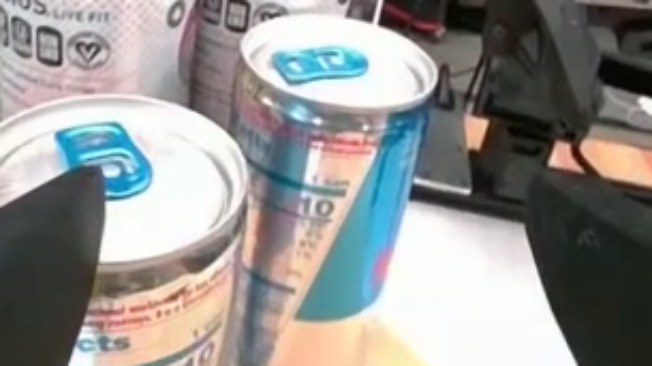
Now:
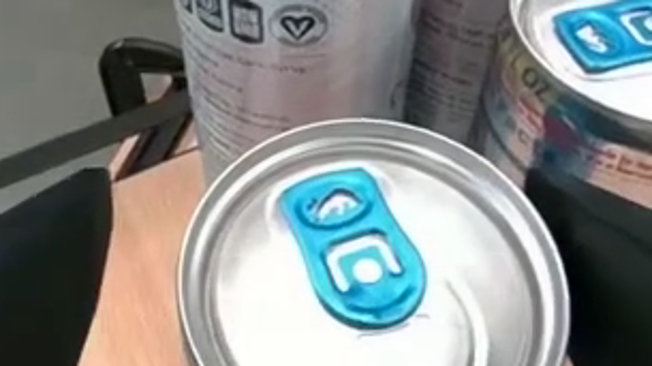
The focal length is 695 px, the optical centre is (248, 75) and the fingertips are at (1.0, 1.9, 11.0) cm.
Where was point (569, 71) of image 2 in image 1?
[278, 82]
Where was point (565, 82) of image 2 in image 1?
[274, 85]
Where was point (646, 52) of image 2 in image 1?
[329, 73]
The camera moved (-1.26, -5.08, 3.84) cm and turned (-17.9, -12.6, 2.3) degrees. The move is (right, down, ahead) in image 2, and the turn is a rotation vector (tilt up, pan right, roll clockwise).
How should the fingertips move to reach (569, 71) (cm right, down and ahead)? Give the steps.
Same point in image 1: (278, 82)
Lens distortion: small
Without the rotation = (278, 82) rotated by (17.9, 12.6, -2.3) degrees = (437, -151)
Disparity in y = -151 - 71 = -222 px
Pixels from centre = -151 - 75 = -226 px
Depth = (focal length * move down - pixels from centre * move ahead) / disparity = (695 * (-5.08) - (-226) * 3.84) / (-222) = (-3530.6 - (-867.84)) / (-222) = -2662.76 / (-222) = 12.0 cm
Right of the camera = (x - centre x) * depth / focal length = (569 - 248) * 12.0 / 695 = 5.5 cm
Down from the camera = (y - centre y) * depth / focal length = (71 - 75) * 12.0 / 695 = -0.1 cm
From the fingertips = (right, down, depth) - fingertips = (5.5, -0.1, 12.0) - (1.0, 1.9, 11.0) = (4.5, -2.0, 1.0) cm
If I closed now, would that point be between the fingertips? no
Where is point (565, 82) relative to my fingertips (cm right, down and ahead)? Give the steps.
Same point in image 1: (274, 85)
Lens distortion: small
Without the rotation = (274, 85) rotated by (17.9, 12.6, -2.3) degrees = (433, -147)
Disparity in y = -147 - 82 = -229 px
Pixels from centre = -147 - 75 = -222 px
Depth = (focal length * move down - pixels from centre * move ahead) / disparity = (695 * (-5.08) - (-222) * 3.84) / (-229) = (-3530.6 - (-852.48)) / (-229) = -2678.12 / (-229) = 11.7 cm
Right of the camera = (x - centre x) * depth / focal length = (565 - 248) * 11.7 / 695 = 5.3 cm
Down from the camera = (y - centre y) * depth / focal length = (82 - 75) * 11.7 / 695 = 0.1 cm
From the fingertips = (right, down, depth) - fingertips = (5.3, 0.1, 11.7) - (1.0, 1.9, 11.0) = (4.3, -1.8, 0.7) cm
If I closed now, would that point be between the fingertips? maybe
